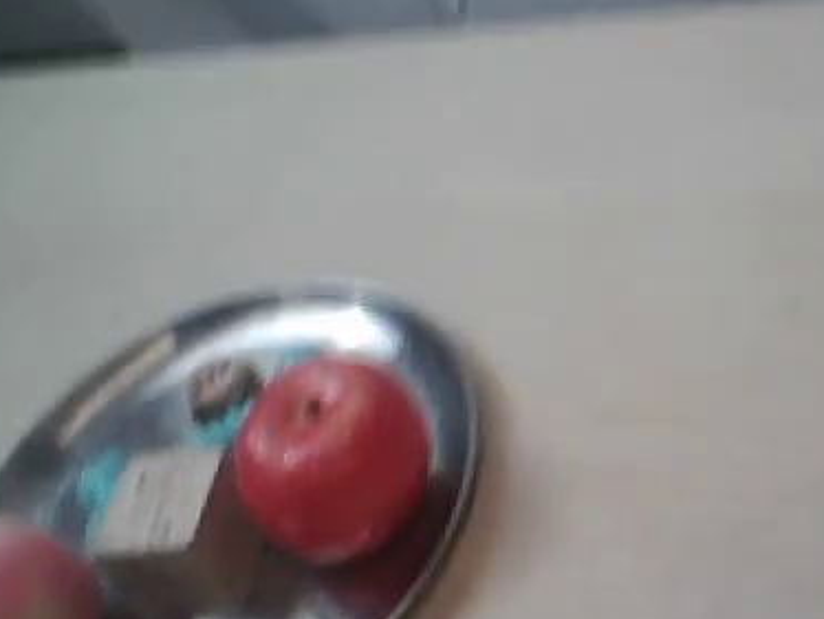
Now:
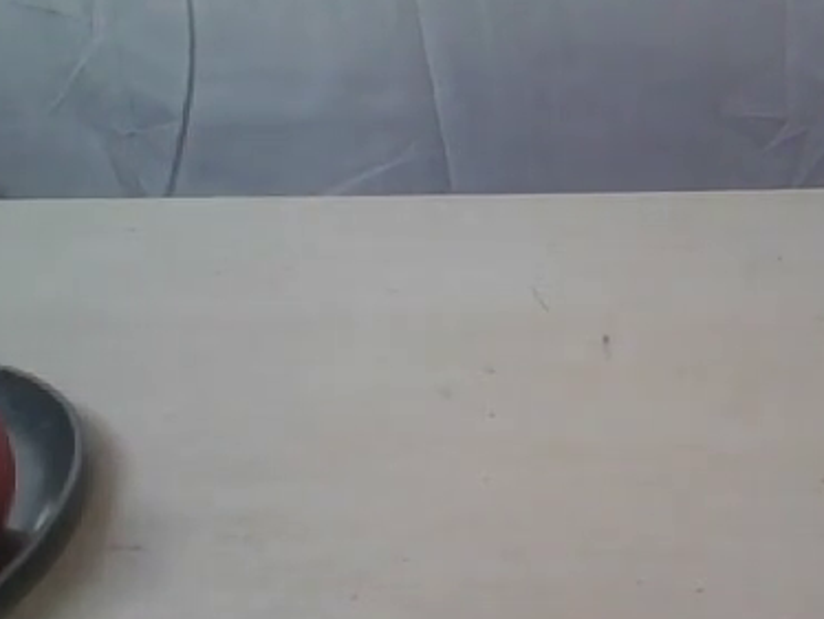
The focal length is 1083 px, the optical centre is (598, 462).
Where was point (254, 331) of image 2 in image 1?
[596, 236]
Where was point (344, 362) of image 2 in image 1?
[690, 279]
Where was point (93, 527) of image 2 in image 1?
[493, 477]
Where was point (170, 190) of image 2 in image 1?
[463, 4]
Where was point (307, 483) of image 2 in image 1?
[674, 434]
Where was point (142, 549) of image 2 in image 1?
[538, 504]
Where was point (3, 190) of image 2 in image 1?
[315, 14]
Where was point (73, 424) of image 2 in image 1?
[460, 370]
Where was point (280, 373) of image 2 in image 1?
[630, 293]
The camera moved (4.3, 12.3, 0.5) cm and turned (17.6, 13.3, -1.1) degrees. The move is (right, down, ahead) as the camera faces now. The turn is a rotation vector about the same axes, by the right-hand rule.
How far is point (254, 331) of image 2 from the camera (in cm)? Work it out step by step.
In image 1: (596, 236)
Lens distortion: small
Without the rotation = (596, 236) rotated by (-17.6, -13.3, 1.1) degrees = (341, 570)
Shift in y = 570 - 331 = 239 px
Pixels from centre = 570 - 462 = 108 px
Depth = (focal length × move down - pixels from centre × move ahead) / shift = (1083 × 12.3 - 108 × 0.5) / 239 = (13320.9 - 54) / 239 = 13266.9 / 239 = 55.5 cm
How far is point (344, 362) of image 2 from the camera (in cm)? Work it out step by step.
In image 1: (690, 279)
Lens distortion: small
Without the rotation = (690, 279) rotated by (-17.6, -13.3, 1.1) degrees = (436, 615)
Shift in y = 615 - 362 = 253 px
Pixels from centre = 615 - 462 = 153 px
Depth = (focal length × move down - pixels from centre × move ahead) / shift = (1083 × 12.3 - 153 × 0.5) / 253 = (13320.9 - 76.5) / 253 = 13244.4 / 253 = 52.3 cm
